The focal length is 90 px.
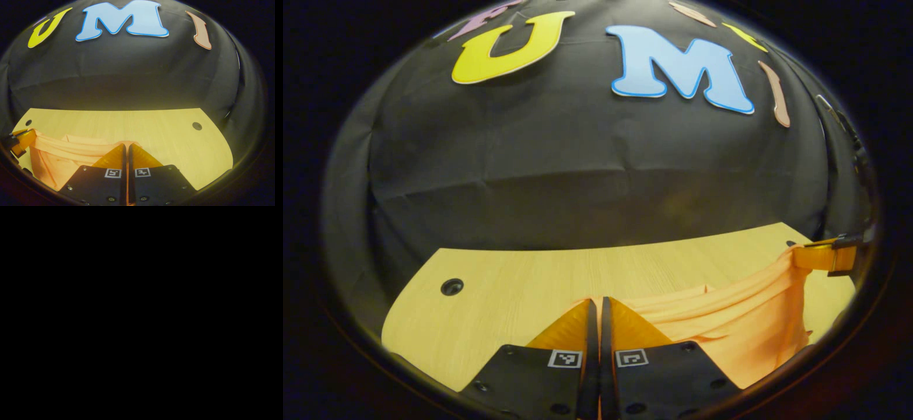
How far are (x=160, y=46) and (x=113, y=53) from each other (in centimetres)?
18.3

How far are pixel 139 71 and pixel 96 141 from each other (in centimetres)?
31.3

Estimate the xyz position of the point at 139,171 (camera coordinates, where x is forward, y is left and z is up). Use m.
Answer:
(0.061, -0.004, -0.070)

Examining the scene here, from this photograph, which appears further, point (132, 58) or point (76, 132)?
point (132, 58)

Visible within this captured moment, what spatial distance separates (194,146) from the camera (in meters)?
0.247

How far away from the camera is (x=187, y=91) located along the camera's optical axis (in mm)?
400

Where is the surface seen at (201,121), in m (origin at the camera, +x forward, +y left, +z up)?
(0.357, -0.314, -0.100)

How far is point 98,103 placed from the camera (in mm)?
363

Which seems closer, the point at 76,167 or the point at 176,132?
the point at 76,167

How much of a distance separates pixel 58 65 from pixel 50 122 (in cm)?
28.1

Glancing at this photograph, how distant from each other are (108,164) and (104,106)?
32.7 centimetres

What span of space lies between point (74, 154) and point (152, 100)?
1.210 feet

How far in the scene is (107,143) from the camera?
0.790ft

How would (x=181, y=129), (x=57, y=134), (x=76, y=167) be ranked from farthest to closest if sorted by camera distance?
(x=181, y=129) → (x=57, y=134) → (x=76, y=167)

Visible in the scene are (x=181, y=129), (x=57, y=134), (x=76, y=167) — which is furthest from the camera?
(x=181, y=129)

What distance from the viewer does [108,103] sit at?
0.372 metres

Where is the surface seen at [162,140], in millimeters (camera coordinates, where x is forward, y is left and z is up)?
(271, -88, -139)

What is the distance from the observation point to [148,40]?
262 mm

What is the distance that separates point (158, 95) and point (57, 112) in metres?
0.481

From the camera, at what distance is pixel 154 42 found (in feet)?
0.888

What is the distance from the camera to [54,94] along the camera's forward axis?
0.297 m

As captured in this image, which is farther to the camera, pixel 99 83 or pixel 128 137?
pixel 99 83

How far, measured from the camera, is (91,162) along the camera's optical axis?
150mm
